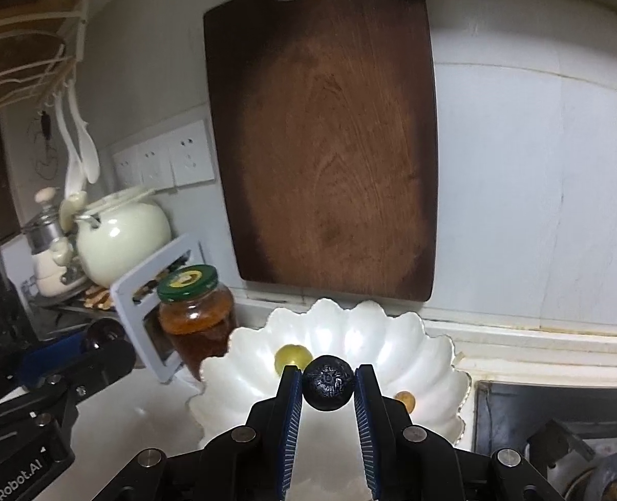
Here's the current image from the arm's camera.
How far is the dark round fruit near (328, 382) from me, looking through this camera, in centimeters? 11
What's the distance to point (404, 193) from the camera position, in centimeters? 31
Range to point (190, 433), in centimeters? 31
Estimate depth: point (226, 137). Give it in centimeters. 37
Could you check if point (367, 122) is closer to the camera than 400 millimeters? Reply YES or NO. YES.
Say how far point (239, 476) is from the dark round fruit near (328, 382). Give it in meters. 0.06
